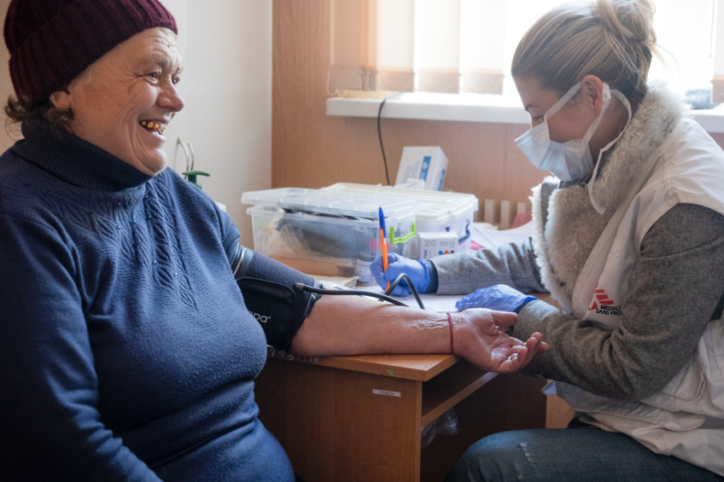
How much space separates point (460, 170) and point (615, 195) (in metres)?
1.21

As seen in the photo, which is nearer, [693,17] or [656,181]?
[656,181]

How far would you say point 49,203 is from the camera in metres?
0.96

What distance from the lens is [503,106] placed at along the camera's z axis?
2293 millimetres

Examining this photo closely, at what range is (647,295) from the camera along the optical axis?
3.81 ft

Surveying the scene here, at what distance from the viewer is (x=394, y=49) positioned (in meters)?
2.41

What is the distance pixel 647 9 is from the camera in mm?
1331

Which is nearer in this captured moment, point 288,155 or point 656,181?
point 656,181

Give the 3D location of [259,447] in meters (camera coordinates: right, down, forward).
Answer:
(-0.16, 0.33, 1.15)

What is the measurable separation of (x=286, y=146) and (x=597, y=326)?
5.53 ft

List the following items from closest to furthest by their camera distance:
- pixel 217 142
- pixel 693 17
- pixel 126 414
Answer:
pixel 126 414
pixel 693 17
pixel 217 142

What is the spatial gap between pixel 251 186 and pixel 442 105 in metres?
0.77

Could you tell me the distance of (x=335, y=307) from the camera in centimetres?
138

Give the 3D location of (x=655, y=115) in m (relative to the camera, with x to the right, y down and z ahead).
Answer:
(0.52, -0.22, 1.28)

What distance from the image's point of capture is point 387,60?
2433 millimetres

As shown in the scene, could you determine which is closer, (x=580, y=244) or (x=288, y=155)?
(x=580, y=244)

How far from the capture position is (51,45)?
1.00 meters

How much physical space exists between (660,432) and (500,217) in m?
1.28

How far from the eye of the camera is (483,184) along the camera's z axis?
8.07ft

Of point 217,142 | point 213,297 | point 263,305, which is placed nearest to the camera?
point 213,297

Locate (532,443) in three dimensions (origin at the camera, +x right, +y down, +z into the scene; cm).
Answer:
(30, 35, 126)

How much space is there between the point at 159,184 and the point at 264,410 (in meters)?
0.51

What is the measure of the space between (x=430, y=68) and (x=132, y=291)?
159 cm
